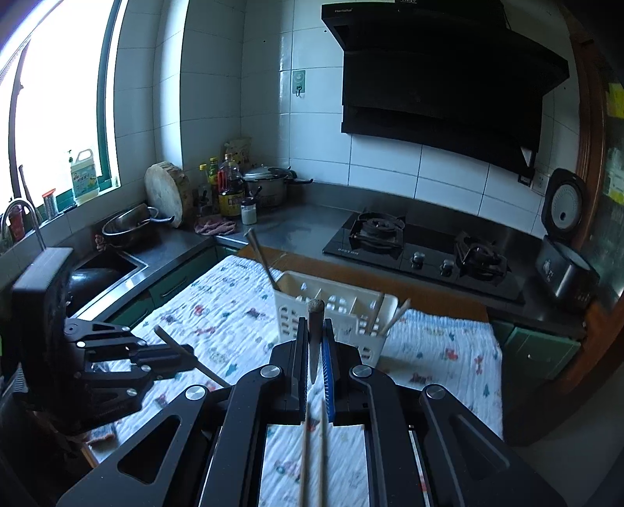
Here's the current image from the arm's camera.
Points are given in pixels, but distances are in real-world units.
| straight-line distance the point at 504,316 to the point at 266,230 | 92 cm |
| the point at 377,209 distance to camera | 110 cm |
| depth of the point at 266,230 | 94 cm |
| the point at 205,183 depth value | 102 cm |
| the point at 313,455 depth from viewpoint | 27 cm |
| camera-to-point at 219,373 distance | 38 cm |
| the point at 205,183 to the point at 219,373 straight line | 93 cm |
